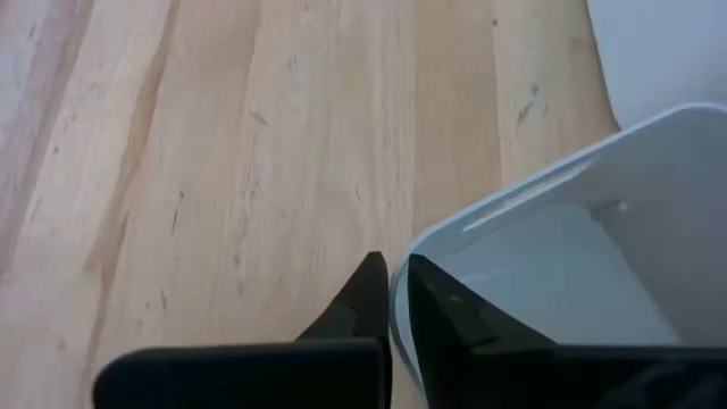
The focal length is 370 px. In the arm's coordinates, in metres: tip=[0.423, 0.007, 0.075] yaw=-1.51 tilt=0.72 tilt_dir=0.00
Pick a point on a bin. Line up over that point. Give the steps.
Bin: at (545, 273)
Spot straight below the gripper: (380, 296)
Error right in the image ≈ 0.078 m
Error up in the image ≈ 0.010 m
Image right, in the arm's axes = (cos(yaw), sin(yaw)) = (cos(-1.51), sin(-1.51)) = (0.061, -0.998)
Image up, in the arm's axes = (-sin(yaw), cos(yaw)) = (0.998, 0.061)
Move = error right × image right + error up × image up = 0.078 × (0.061, -0.998) + 0.010 × (0.998, 0.061) = (0.015, -0.077) m
Goal = tip + move = (0.423, 0.007) + (0.015, -0.077) = (0.438, -0.070) m
Length of the move = √(0.015² + (-0.077)²) = 0.078 m
Lined up before moving (within 0.02 m)? 0.078 ≥ 0.02, so no
